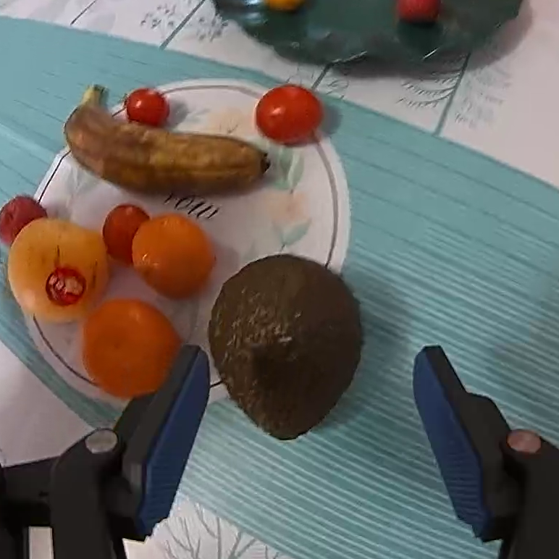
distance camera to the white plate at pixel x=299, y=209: 23.0 cm
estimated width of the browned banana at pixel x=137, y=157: 3.4 cm
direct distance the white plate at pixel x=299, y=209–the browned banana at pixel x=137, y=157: 9.0 cm
